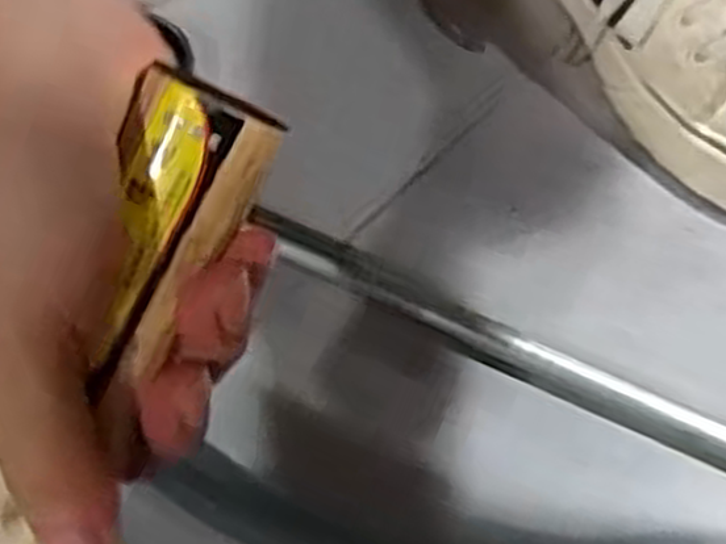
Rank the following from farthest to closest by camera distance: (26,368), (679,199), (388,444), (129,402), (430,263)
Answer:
(679,199), (430,263), (388,444), (129,402), (26,368)

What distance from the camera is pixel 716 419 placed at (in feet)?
1.489

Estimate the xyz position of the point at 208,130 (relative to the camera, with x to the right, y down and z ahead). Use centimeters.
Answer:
(-3.1, -2.9, 20.0)

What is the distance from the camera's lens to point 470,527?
15.93 inches

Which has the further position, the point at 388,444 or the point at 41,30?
the point at 388,444

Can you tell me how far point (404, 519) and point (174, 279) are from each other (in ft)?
0.716

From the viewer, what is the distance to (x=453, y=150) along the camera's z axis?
1.586ft

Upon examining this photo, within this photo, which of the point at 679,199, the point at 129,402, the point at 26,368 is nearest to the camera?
the point at 26,368

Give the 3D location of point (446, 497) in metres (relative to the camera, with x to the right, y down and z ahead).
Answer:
(0.029, 0.085, 0.408)

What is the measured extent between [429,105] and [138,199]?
1.005 feet

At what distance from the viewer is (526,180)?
494 millimetres

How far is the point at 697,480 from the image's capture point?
433 mm

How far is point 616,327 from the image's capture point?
0.468 meters

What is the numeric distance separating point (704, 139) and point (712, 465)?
0.144 metres

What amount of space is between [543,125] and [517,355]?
127mm

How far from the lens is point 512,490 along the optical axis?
416 millimetres

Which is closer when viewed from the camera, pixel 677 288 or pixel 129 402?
pixel 129 402

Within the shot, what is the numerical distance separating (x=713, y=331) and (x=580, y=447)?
0.292 feet

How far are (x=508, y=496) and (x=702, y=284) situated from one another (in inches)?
5.68

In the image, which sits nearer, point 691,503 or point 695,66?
point 691,503

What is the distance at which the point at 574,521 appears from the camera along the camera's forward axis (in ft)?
1.366

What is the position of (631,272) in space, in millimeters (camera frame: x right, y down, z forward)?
(117, -1, 484)

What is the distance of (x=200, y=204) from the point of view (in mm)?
203
